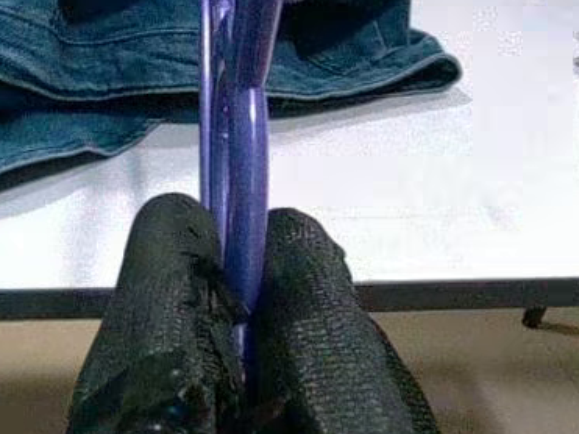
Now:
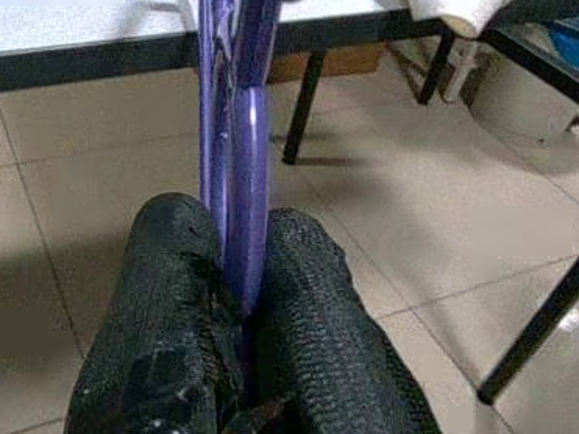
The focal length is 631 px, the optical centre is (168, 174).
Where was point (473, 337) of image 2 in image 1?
out of view
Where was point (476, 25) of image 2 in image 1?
out of view
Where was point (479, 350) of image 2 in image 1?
out of view
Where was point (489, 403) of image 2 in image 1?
out of view
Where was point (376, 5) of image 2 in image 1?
out of view
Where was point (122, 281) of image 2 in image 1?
on the gripper
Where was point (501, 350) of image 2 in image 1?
out of view
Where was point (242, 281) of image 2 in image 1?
on the gripper
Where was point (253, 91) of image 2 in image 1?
on the gripper
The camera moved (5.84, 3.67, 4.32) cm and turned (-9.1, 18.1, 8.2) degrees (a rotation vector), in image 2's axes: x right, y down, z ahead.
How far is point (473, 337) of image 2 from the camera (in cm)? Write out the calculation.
Match in image 1: out of view, so can't triangulate
Estimated depth ≈ 102.9 cm
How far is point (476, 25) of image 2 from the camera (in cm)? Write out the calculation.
Match in image 1: out of view, so can't triangulate
Estimated depth ≈ 25.5 cm
